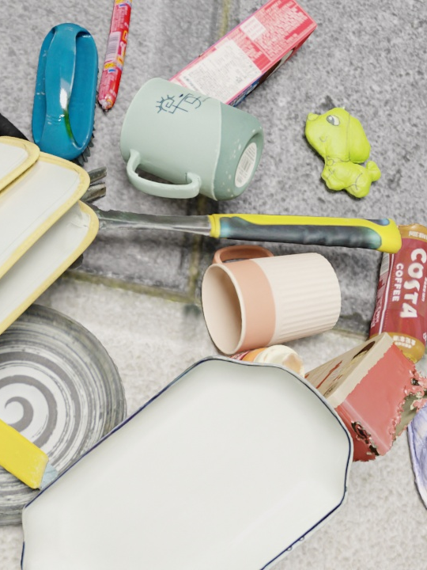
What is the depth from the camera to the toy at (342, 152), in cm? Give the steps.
Edge pixels: (327, 111), (361, 198)
True span across the line of sight: about 10.3 cm
Apparent span = sqrt((361 - 327)^2 + (198 - 111)^2) = 93 px
Focal length: about 730 px
Depth = focal length * true span / apparent span = 730 * 10.3 / 93 = 80.8 cm
